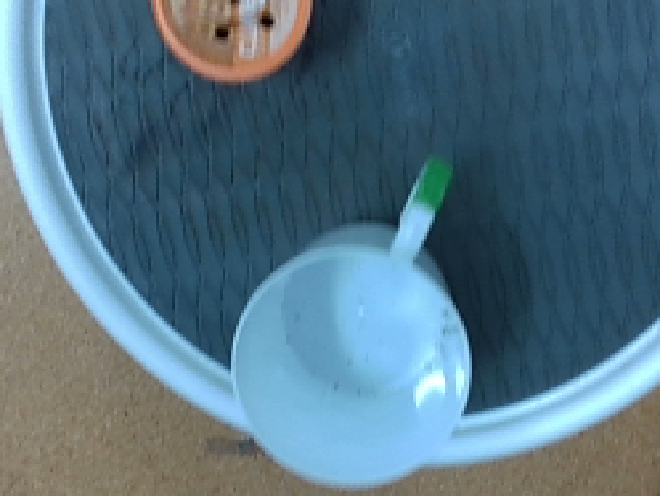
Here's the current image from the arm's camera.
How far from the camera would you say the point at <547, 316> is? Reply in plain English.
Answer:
The point at <547, 316> sits 316 mm from the camera.
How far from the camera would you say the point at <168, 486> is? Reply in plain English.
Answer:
The point at <168, 486> sits 547 mm from the camera.
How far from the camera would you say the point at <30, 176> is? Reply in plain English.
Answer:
The point at <30, 176> sits 315 mm from the camera.
